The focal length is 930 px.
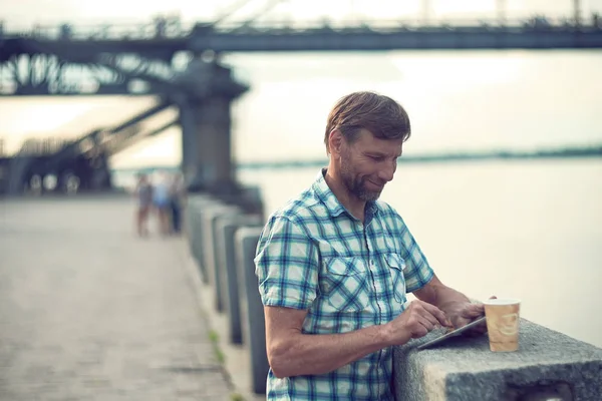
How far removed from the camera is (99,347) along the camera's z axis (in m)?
7.79

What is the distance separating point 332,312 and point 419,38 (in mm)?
42226

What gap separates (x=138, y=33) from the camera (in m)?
39.3

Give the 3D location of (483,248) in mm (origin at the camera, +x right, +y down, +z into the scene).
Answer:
(5943, 1555, 30422)

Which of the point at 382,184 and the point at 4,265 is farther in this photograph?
the point at 4,265

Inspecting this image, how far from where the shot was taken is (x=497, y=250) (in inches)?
1193

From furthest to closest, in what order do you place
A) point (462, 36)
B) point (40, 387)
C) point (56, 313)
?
point (462, 36)
point (56, 313)
point (40, 387)

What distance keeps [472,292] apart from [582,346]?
1783cm

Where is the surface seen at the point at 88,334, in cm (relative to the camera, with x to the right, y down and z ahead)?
(-192, 121, 841)

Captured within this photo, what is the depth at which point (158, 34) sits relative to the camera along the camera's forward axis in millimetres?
39031

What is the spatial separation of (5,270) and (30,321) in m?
5.12

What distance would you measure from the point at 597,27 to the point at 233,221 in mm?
44376

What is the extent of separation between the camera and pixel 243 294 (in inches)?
247

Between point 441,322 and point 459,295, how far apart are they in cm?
43

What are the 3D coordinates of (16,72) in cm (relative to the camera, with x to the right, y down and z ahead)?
(-1224, -551, 4012)

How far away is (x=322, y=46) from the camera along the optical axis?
4269 cm

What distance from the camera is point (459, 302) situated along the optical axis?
9.62ft

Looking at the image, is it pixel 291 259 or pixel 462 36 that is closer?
pixel 291 259

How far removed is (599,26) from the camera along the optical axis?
49031mm

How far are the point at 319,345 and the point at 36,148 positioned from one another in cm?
4739

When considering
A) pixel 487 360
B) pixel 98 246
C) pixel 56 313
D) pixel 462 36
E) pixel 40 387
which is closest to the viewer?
pixel 487 360

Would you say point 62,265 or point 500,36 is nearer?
point 62,265

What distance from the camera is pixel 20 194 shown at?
4381cm
